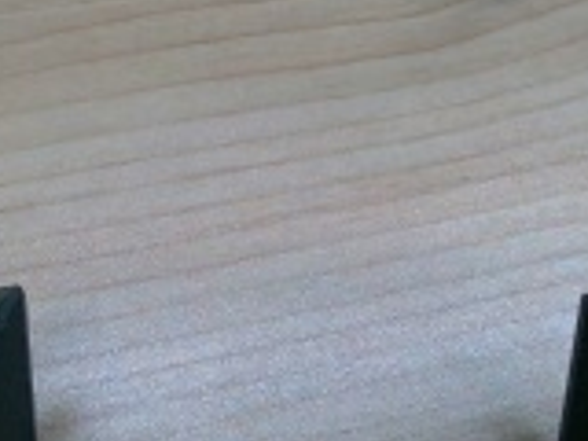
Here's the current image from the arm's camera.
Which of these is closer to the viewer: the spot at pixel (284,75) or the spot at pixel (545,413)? The spot at pixel (545,413) is closer to the camera.
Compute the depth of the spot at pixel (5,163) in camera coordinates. I'd say 12.9 centimetres.
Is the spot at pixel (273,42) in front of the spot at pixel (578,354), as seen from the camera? No
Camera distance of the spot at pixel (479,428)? Roughly 11.1 centimetres from the viewpoint.
